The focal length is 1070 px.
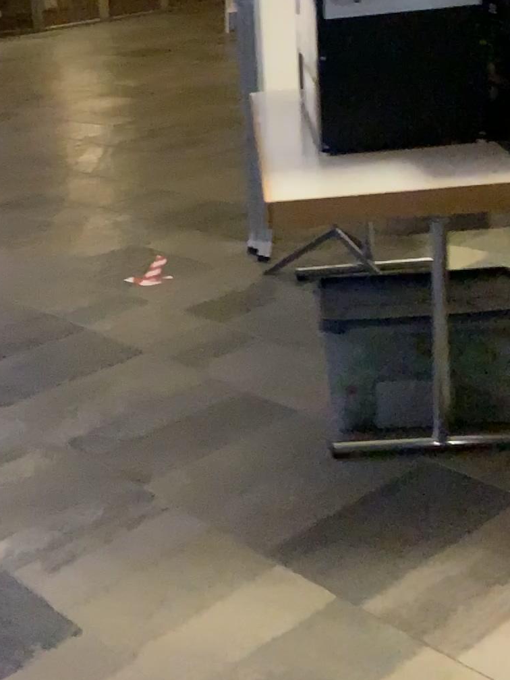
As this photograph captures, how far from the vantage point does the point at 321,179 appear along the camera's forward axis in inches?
108

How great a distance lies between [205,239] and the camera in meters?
4.81

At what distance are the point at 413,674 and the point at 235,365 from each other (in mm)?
1557

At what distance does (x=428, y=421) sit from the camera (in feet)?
9.67

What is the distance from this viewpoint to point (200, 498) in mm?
2753

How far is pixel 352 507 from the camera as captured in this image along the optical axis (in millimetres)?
2668

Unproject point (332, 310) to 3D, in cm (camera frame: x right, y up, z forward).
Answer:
(22, 8, 307)

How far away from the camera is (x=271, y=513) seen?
267 centimetres

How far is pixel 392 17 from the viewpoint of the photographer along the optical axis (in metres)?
2.86

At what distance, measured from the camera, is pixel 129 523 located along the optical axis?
2.65 metres

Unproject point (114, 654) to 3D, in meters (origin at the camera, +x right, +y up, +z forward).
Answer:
(-0.28, -0.63, 2.18)

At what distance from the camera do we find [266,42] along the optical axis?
424 centimetres

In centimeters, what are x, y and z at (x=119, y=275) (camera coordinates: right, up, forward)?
(-56, 27, 442)
